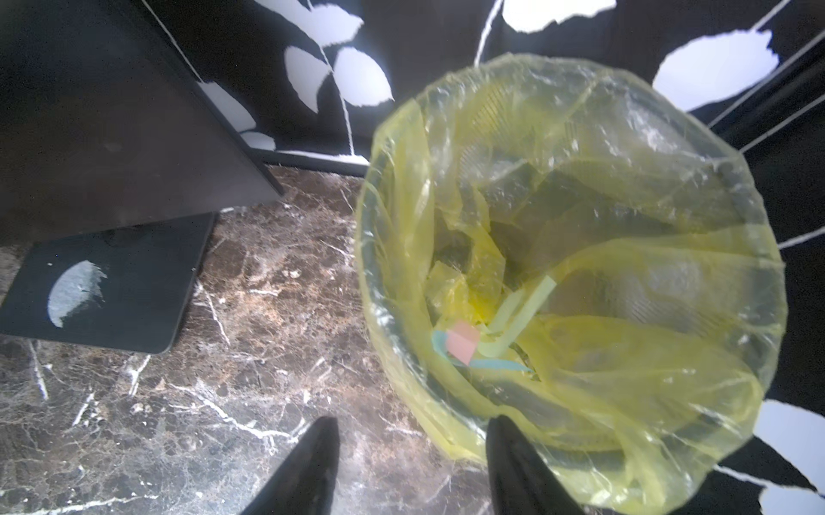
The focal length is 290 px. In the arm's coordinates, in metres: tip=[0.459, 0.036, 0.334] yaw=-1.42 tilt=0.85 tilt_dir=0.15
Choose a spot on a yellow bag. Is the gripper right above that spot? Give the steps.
Yellow bag: pixel (542, 177)
Going straight down, the gripper lands at: (410, 414)
Gap right in the image ≈ 0.125 m
Gap up in the image ≈ 0.183 m
Image right, in the arm's axes = (cos(yaw), sin(yaw)) = (cos(-1.42), sin(-1.42)) = (0.150, -0.989)
Image up, in the arm's axes = (-sin(yaw), cos(yaw)) = (0.989, 0.150)
Move = gap right * image right + gap up * image up = 0.125 * (0.150, -0.989) + 0.183 * (0.989, 0.150) = (0.200, -0.096) m
New position = tip + move = (0.459, 0.036) + (0.200, -0.096) = (0.659, -0.060) m
Distance to move = sqrt(0.200^2 + (-0.096)^2) = 0.222 m
Lined up (within 0.02 m)? 0.222 >= 0.02, so no
